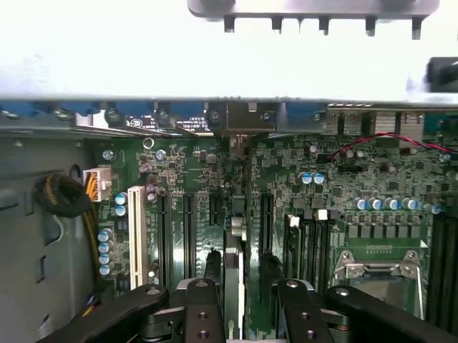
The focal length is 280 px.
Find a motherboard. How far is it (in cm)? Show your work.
Pixel: (303, 207)
Edge pixels: (99, 241), (431, 231)
Apparent span = sqrt((431 - 99)**2 + (241 - 231)**2) = 332 px
Physical span ~ 27.1 cm
Depth = focal length * physical span / apparent span = 280 * 27.1 / 332 = 22.9 cm
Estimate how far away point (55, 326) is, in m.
0.182
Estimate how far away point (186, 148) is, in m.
0.222
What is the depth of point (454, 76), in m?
0.073
